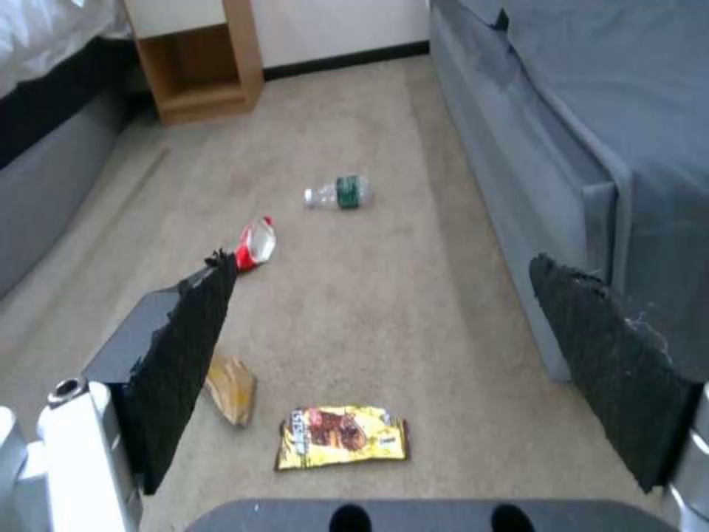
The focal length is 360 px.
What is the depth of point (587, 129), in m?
0.422
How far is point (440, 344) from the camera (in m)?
0.654
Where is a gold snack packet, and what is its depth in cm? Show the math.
Position in the image: (326, 434)
Edges: (281, 439), (406, 431)
Size in the image = √((406 − 281)² + (439 − 431)²) = 125 px
Physical size ≈ 19.5 cm
Distance = focal length × physical size ÷ size in the image = 360 × 19.5 ÷ 125 = 56.2 cm
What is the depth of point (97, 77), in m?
1.309
